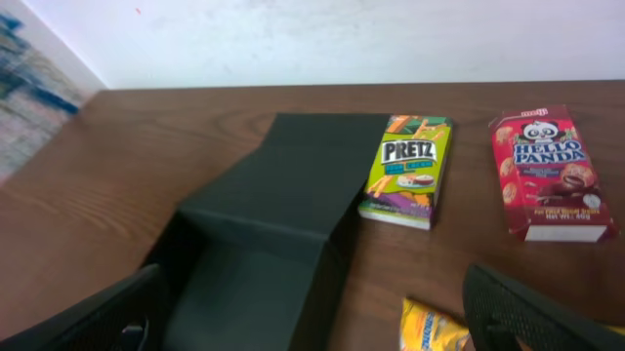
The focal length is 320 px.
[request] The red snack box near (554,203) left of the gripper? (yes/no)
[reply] no
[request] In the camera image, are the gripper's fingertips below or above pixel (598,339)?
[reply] above
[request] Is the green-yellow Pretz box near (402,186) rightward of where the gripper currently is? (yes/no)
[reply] yes
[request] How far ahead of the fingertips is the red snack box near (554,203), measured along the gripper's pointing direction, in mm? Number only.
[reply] 170
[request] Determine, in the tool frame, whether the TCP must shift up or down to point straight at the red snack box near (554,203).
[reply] down
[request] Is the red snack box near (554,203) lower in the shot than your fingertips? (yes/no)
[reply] no
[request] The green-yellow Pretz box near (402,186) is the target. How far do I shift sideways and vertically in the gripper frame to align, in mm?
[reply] right 102, then down 88
